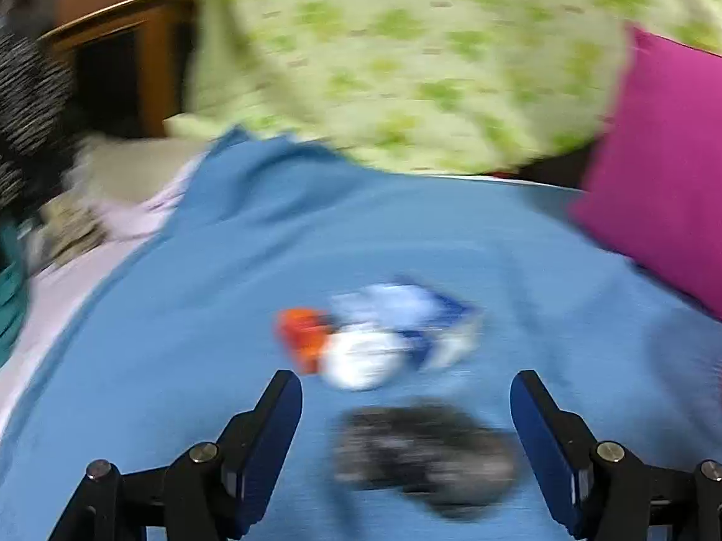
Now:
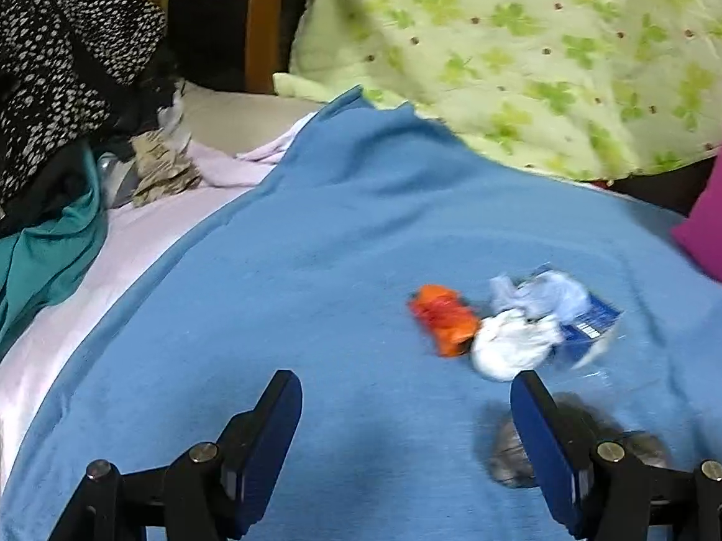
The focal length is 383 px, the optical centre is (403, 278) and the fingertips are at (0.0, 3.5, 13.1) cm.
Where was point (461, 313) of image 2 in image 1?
[320, 331]
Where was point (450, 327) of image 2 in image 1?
[312, 346]
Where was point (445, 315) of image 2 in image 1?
[306, 335]
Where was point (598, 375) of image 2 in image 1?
[455, 374]
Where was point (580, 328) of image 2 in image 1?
[426, 332]
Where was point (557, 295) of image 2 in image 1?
[399, 303]
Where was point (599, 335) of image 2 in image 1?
[446, 336]
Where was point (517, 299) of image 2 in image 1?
[369, 312]
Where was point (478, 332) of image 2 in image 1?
[334, 348]
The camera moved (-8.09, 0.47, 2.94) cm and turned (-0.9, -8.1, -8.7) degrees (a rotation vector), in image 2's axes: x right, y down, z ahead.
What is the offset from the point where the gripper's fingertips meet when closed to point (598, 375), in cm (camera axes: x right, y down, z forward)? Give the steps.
Same point in image 1: (455, 374)
Lens distortion: too large to triangulate
Estimated depth ≈ 28.5 cm
Right of the camera ≈ 16.4 cm
Down from the camera ≈ 8.2 cm
Offset = (right, down, depth) − fingertips = (16.4, 8.2, 28.5) − (0.0, 3.5, 13.1) = (16.4, 4.7, 15.4) cm
Would the fingertips close on that exact spot? no
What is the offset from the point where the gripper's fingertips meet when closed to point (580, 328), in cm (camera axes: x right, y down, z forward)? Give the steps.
Same point in image 1: (426, 332)
Lens distortion: too large to triangulate
Estimated depth ≈ 27.6 cm
Right of the camera ≈ 13.9 cm
Down from the camera ≈ 4.0 cm
Offset = (right, down, depth) − fingertips = (13.9, 4.0, 27.6) − (0.0, 3.5, 13.1) = (13.9, 0.5, 14.5) cm
Would the fingertips close on that exact spot? no
